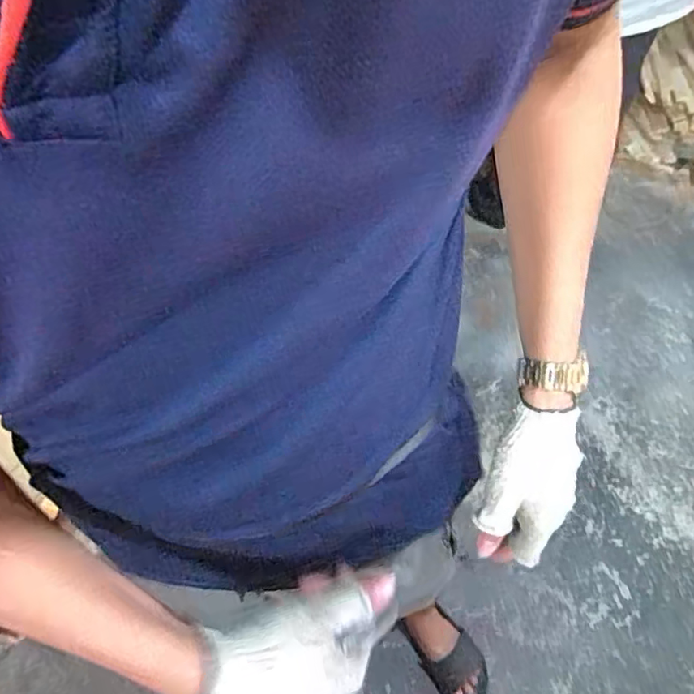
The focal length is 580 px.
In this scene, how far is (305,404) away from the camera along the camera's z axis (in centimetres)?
31.2

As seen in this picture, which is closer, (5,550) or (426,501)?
(5,550)

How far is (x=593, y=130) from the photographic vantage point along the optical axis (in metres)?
0.374

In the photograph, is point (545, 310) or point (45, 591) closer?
point (45, 591)

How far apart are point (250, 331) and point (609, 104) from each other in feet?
0.903

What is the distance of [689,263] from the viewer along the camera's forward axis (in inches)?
64.41

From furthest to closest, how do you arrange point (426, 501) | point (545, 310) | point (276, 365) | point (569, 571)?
1. point (569, 571)
2. point (426, 501)
3. point (545, 310)
4. point (276, 365)

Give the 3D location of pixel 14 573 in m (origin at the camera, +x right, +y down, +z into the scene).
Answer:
(-0.180, 0.125, 0.314)

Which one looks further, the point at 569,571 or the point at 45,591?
the point at 569,571

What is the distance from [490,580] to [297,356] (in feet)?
3.498

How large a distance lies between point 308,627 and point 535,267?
0.940 feet

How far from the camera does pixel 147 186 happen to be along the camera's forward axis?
0.188m

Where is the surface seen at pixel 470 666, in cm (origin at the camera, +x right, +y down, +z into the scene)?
(24.7, 63.7, 106.3)

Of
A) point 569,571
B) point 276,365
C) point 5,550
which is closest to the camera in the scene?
point 276,365

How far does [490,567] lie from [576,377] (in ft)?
2.992

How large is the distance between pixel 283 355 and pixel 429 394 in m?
0.127

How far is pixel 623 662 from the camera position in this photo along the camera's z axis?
1040 mm

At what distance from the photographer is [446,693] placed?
3.424 ft

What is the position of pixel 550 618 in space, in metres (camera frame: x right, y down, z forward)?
(0.423, 0.566, 1.112)

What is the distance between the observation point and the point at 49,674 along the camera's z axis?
1108 mm

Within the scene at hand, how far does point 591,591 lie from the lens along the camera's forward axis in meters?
1.131

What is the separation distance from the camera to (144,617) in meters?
0.330

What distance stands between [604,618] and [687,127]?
1.330 metres
